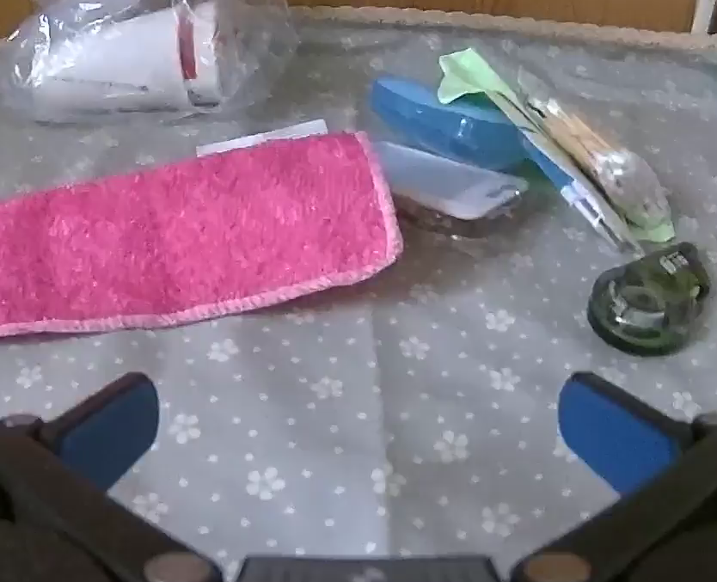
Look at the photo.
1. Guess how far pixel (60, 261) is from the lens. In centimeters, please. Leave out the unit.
27.4
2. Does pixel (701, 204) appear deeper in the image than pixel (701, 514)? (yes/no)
yes
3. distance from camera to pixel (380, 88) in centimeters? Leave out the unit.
41.5
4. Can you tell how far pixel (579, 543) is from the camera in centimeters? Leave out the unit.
6.6
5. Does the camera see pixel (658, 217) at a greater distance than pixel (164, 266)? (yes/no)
yes
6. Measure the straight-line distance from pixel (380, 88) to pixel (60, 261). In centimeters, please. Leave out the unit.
24.2
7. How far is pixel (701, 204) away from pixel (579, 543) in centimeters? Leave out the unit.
35.7
